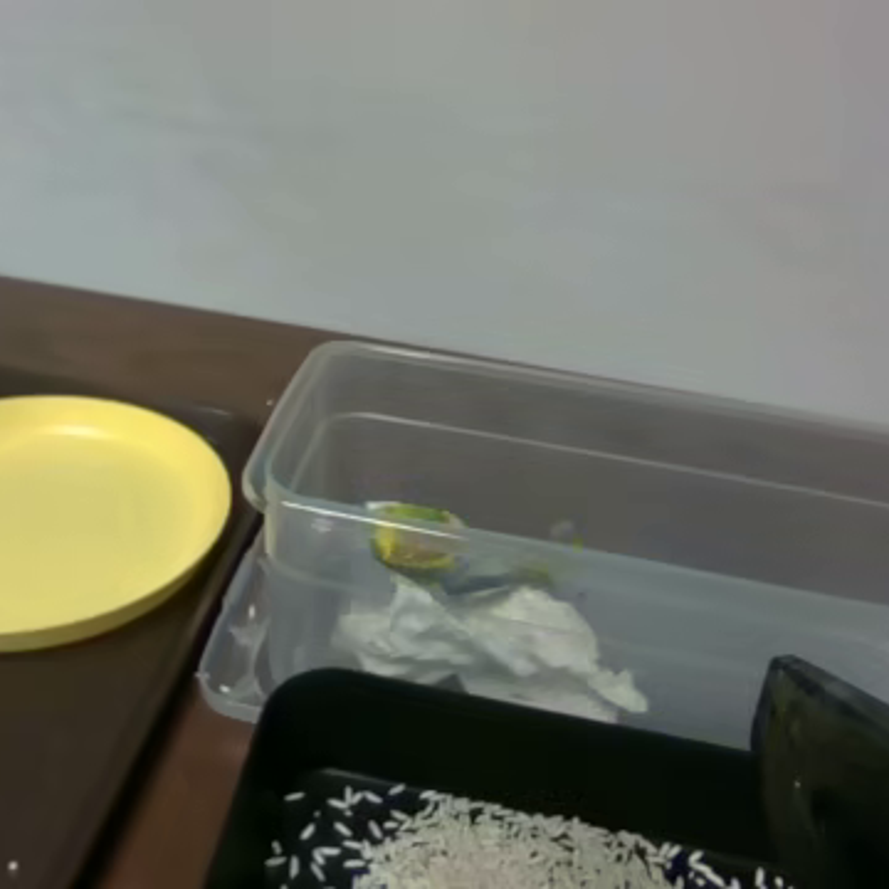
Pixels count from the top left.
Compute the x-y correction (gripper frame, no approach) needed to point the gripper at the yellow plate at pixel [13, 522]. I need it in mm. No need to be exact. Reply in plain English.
The gripper should go 158 millimetres to the left and 121 millimetres down.

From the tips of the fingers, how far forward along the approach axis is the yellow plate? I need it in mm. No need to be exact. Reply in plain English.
It's 256 millimetres.

